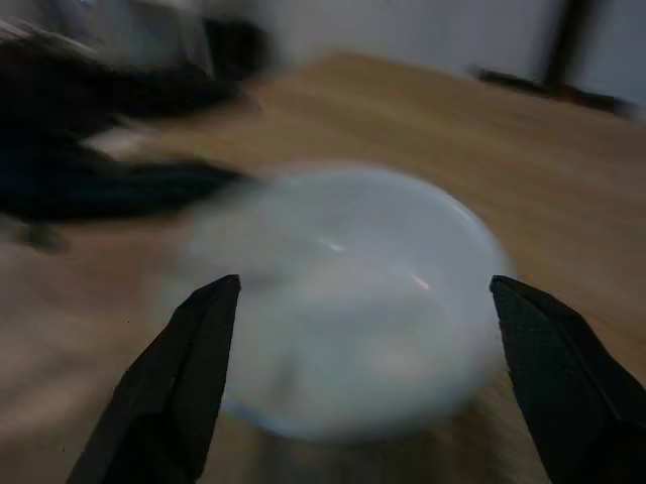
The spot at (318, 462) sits 6.1 inches from the camera.
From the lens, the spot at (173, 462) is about 2.7 inches away.
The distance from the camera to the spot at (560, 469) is 2.9 inches.
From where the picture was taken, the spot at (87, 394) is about 6.8 inches away.
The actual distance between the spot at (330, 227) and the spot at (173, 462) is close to 6.4 inches.
